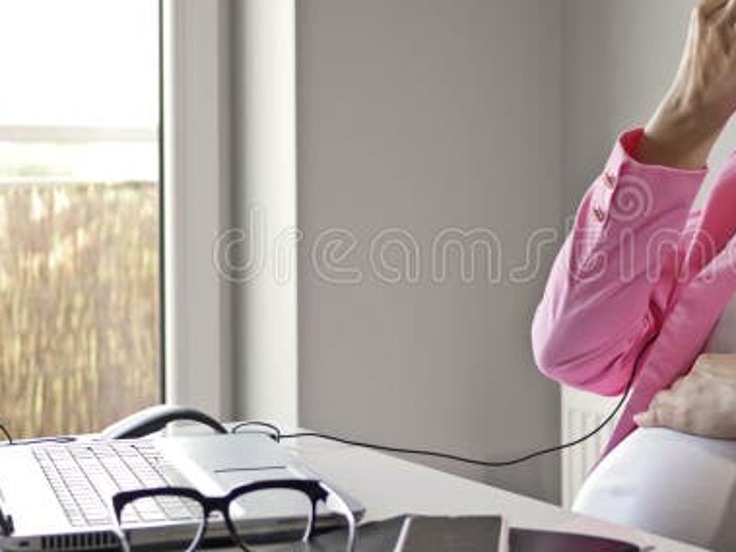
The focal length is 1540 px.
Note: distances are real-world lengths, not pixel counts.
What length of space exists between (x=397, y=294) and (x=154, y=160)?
1.61 ft

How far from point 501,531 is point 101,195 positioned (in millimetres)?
1881

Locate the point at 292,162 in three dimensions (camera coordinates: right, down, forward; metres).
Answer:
(-0.12, -0.19, 2.52)

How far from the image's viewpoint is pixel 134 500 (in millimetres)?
1007

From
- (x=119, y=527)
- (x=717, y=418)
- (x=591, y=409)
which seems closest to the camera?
(x=119, y=527)

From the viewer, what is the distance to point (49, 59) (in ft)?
8.60

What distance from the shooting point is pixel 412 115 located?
2.61 meters

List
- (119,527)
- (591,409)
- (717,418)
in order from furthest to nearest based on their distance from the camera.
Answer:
1. (591,409)
2. (717,418)
3. (119,527)

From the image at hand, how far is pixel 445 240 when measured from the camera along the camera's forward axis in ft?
8.75

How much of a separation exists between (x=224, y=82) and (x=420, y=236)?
44cm

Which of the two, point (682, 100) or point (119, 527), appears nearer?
point (119, 527)

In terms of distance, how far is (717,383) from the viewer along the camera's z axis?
50.5 inches

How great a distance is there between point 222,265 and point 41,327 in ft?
1.04

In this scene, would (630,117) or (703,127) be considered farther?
(630,117)

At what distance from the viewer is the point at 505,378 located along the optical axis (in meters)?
2.72

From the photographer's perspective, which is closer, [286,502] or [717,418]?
[286,502]

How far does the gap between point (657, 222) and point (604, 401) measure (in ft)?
3.32

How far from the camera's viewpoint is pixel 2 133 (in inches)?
102

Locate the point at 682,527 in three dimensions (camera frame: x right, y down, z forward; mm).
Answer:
(261, 210, 1267)

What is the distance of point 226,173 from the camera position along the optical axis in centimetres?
272

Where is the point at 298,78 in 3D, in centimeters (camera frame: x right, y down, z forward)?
(-11, -32, 251)

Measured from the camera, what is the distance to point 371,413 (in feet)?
8.58

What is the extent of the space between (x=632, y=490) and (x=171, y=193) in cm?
152
